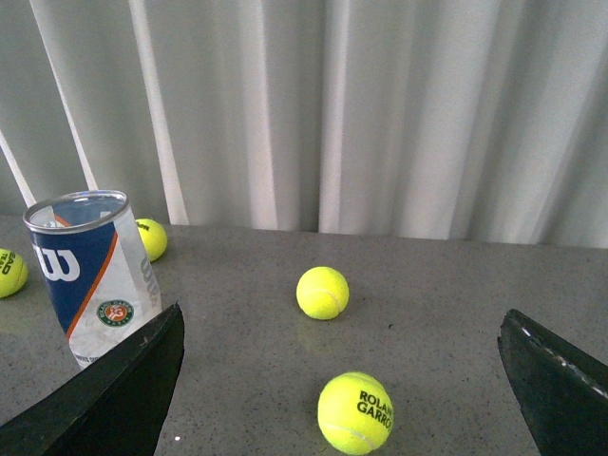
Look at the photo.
The can seen at (90, 271) — how far ahead of the fingertips along the approach axis?
(A) 16.5 centimetres
(B) 30.2 centimetres
-> A
If I wanted my jaws lined up with the can seen at (90, 271), how far would I slide sideways?
(A) 17.7 centimetres right
(B) 17.7 centimetres left
-> B
